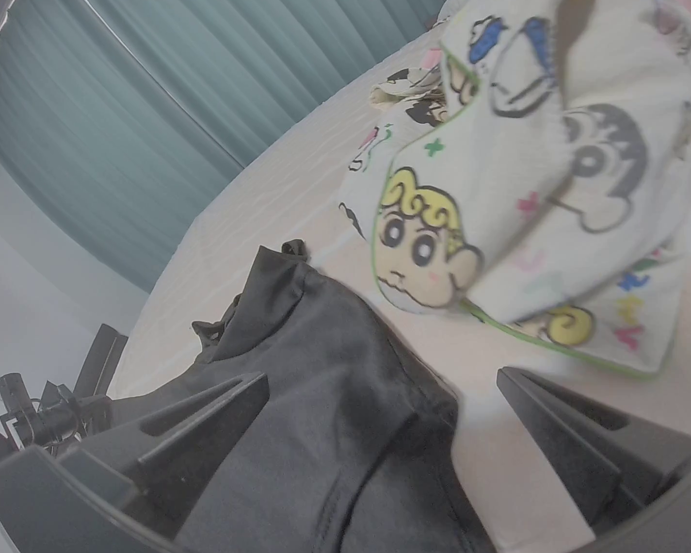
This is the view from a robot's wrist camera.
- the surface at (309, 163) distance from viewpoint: 41.6 cm
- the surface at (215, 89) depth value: 109.3 cm
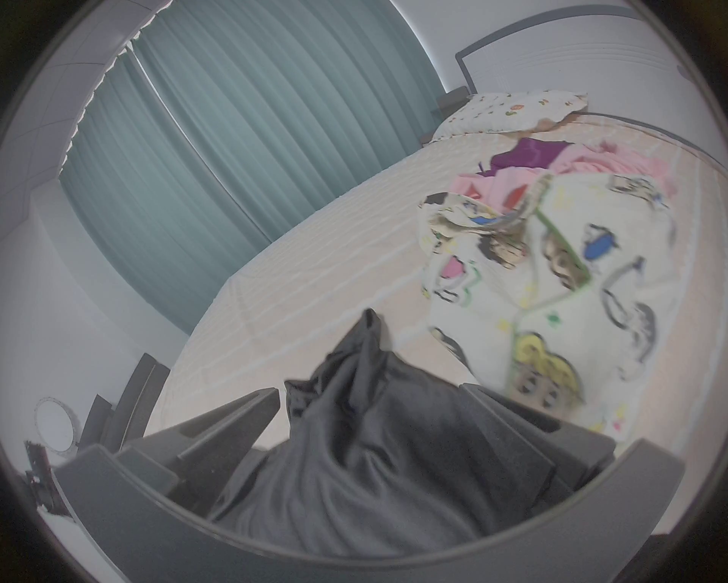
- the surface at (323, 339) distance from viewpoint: 25.8 cm
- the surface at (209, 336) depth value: 57.0 cm
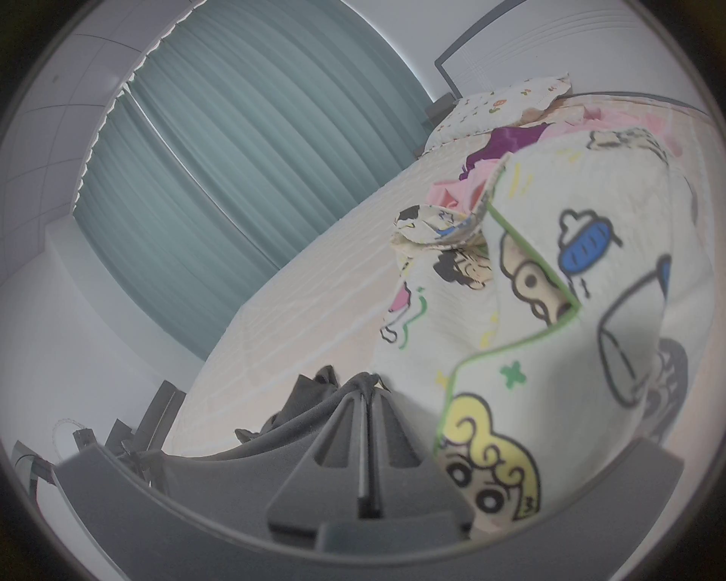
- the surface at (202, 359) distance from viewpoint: 192.2 cm
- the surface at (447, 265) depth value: 12.8 cm
